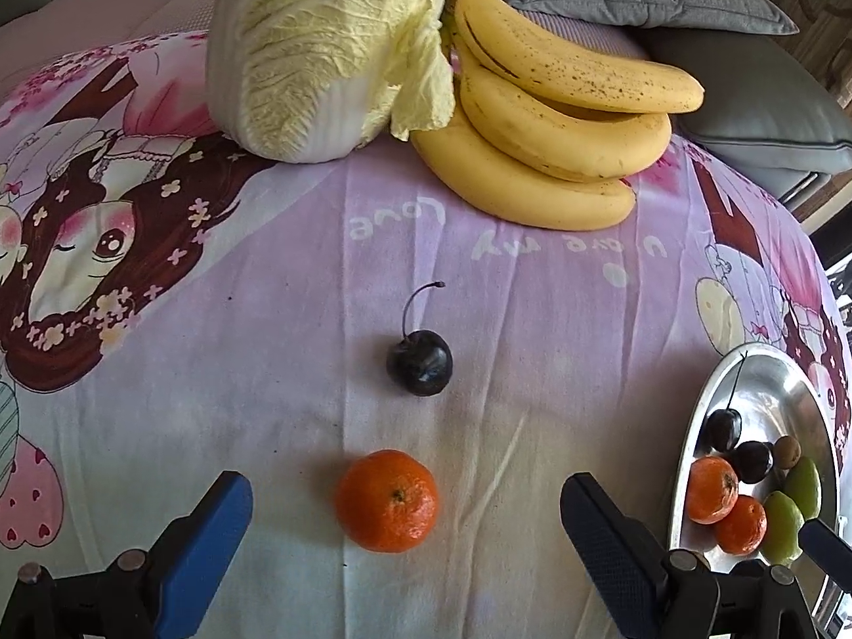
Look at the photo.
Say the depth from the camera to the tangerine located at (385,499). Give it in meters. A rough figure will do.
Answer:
0.14 m, roughly.
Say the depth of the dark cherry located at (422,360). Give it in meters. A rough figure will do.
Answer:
0.17 m, roughly.
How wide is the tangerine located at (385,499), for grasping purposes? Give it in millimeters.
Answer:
39 mm or so.
